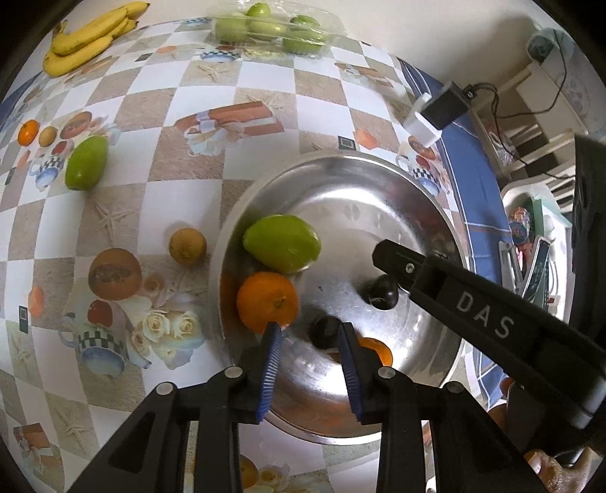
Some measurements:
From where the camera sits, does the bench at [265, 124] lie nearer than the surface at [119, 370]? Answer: No
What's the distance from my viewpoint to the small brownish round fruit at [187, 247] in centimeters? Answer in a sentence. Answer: The camera's distance to the small brownish round fruit at [187, 247] comes out to 13.5 cm.
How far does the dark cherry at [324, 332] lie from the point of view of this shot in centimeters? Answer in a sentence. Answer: The range from the camera to the dark cherry at [324, 332] is 16.1 cm.
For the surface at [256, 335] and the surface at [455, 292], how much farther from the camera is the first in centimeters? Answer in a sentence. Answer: Seen from the camera, the surface at [256, 335] lies further off than the surface at [455, 292] by about 9.0 cm.
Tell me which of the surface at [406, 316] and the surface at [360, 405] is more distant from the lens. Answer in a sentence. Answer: Of the surface at [406, 316] and the surface at [360, 405], the more distant from the viewpoint is the surface at [406, 316].
